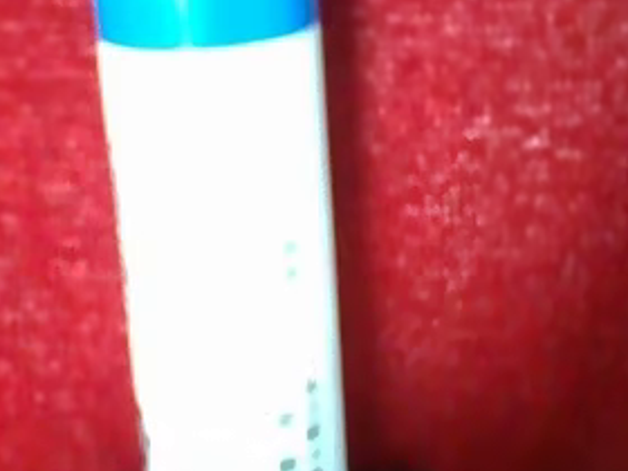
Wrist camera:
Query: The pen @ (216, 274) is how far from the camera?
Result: roughly 8.7 cm
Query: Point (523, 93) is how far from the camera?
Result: roughly 10.1 cm
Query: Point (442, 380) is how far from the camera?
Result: roughly 10.8 cm
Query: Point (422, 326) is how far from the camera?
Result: roughly 10.6 cm
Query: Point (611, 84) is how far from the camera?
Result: roughly 10.2 cm
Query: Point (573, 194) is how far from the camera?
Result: roughly 10.5 cm
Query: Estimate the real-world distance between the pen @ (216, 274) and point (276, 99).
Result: roughly 1.2 cm
